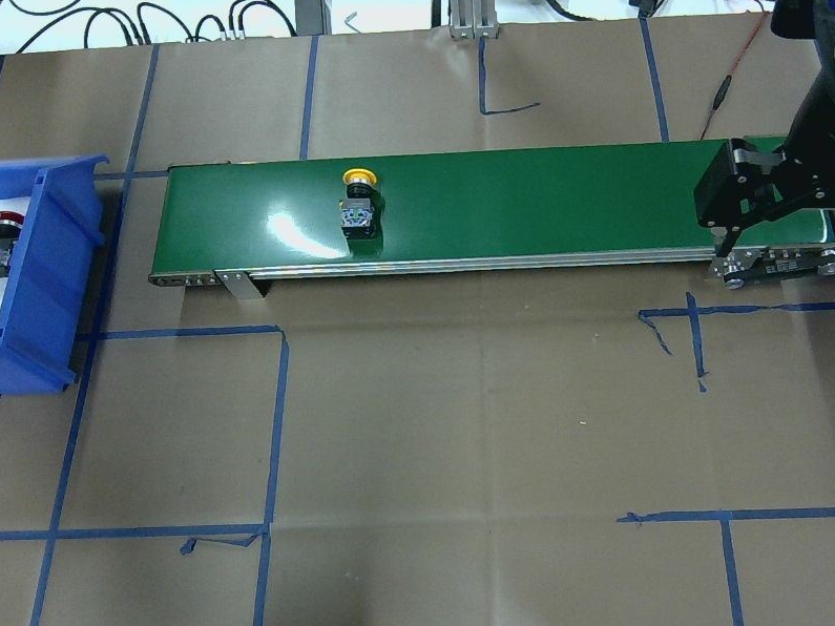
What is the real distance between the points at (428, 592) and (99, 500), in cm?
38.6
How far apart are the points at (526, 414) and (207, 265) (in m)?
0.41
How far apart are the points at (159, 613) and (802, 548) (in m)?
0.67
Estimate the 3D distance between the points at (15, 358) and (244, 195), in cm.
30.8
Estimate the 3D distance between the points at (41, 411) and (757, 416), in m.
0.83
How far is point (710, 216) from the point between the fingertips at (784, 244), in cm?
8.8
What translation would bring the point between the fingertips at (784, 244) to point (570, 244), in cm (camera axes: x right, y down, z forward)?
-11.3, -3.6, 30.6
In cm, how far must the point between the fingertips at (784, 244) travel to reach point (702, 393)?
33.1
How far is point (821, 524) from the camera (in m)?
0.77
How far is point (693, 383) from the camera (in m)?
0.84
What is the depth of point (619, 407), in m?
0.83
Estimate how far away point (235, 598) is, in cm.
76.9
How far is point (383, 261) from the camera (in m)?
0.85
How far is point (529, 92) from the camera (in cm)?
102.9
